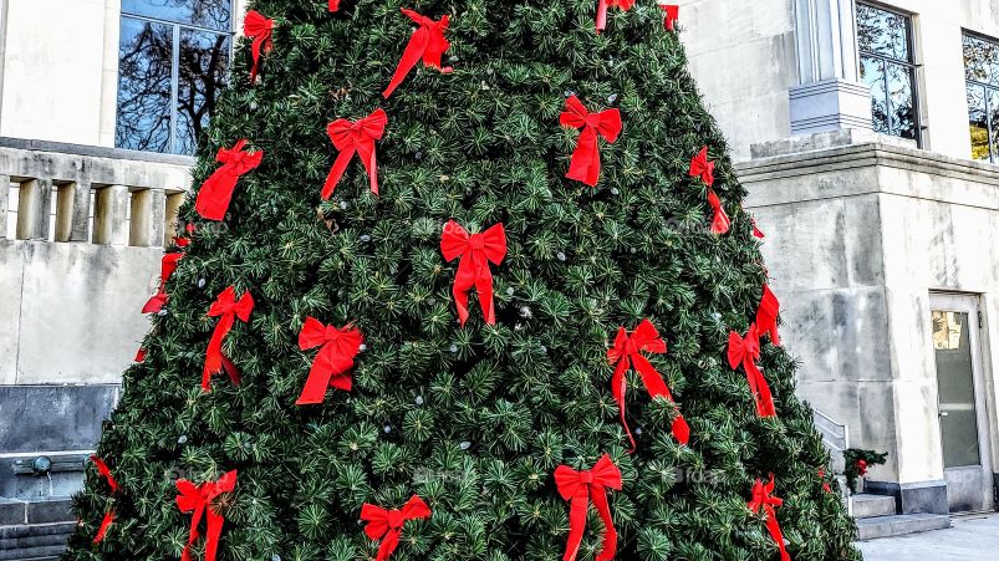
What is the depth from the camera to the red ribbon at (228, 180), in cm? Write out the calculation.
Edges: (248, 143), (200, 216)
True size parallel to the image plane ≈ 34.1 cm
Size in the image = √((248 − 200)² + (216 − 143)²) = 87 px
Focal length ≈ 1140 px
Distance from the camera = focal length × true size / size in the image = 1140 × 34.1 / 87 = 446.8 cm
